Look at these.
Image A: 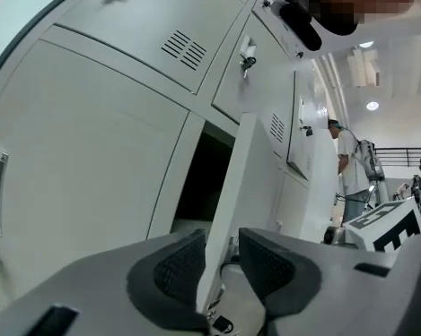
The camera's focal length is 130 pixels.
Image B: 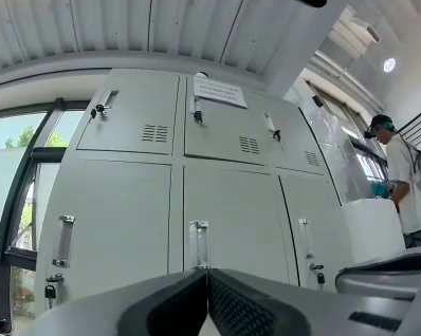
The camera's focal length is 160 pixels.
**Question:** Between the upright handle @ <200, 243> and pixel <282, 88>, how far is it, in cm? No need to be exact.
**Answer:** roughly 171cm

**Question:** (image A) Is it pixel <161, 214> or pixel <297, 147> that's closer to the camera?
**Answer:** pixel <161, 214>

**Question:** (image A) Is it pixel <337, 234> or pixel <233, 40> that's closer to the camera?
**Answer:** pixel <337, 234>

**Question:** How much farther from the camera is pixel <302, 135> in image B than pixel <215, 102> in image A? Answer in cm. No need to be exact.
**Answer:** 42cm

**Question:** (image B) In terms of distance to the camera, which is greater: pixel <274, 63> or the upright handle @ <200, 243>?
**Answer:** pixel <274, 63>

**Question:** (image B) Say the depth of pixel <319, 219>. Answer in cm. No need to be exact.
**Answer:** roughly 42cm

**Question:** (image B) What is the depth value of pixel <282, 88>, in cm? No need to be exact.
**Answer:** roughly 150cm

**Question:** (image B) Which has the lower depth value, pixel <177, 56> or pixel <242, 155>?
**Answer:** pixel <242, 155>

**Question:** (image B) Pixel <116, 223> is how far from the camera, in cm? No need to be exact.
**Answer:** roughly 28cm

